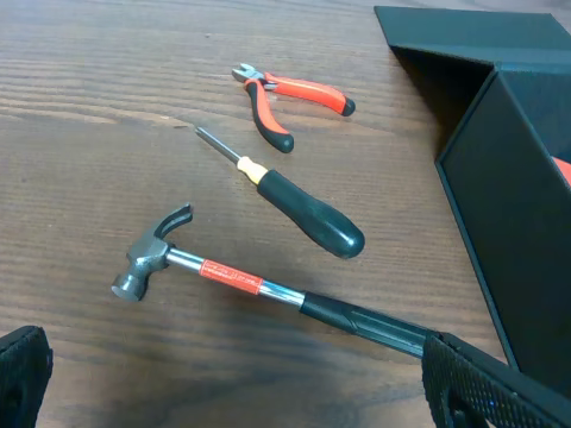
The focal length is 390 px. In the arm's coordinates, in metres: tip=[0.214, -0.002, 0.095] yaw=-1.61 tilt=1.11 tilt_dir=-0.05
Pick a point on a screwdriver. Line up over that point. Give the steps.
Screwdriver: at (320, 220)
Where the gripper would land: (230, 424)
Offset right in the image ≈ 0.051 m
Offset up in the image ≈ 0.107 m
Image right, in the arm's axes = (cos(yaw), sin(yaw)) = (cos(-1.61), sin(-1.61)) = (-0.039, -0.999)
Image up, in the arm's axes = (-sin(yaw), cos(yaw)) = (0.999, -0.039)
Move = offset right × image right + offset up × image up = 0.051 × (-0.039, -0.999) + 0.107 × (0.999, -0.039) = (0.105, -0.055) m
Goal = tip + move = (0.214, -0.002) + (0.105, -0.055) = (0.319, -0.057) m
Length of the move = √(0.105² + (-0.055)²) = 0.119 m
Lined up before moving (within 0.02 m)? 0.119 ≥ 0.02, so no
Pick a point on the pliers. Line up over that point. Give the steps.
Pliers: at (262, 82)
Where the gripper would land: (230, 424)
Offset right in the image ≈ 0.020 m
Offset up in the image ≈ 0.253 m
Image right, in the arm's axes = (cos(yaw), sin(yaw)) = (cos(-1.61), sin(-1.61)) = (-0.039, -0.999)
Image up, in the arm's axes = (-sin(yaw), cos(yaw)) = (0.999, -0.039)
Move = offset right × image right + offset up × image up = 0.020 × (-0.039, -0.999) + 0.253 × (0.999, -0.039) = (0.252, -0.030) m
Goal = tip + move = (0.214, -0.002) + (0.252, -0.030) = (0.466, -0.032) m
Length of the move = √(0.252² + (-0.030)²) = 0.254 m
Lined up before moving (within 0.02 m)? 0.254 ≥ 0.02, so no
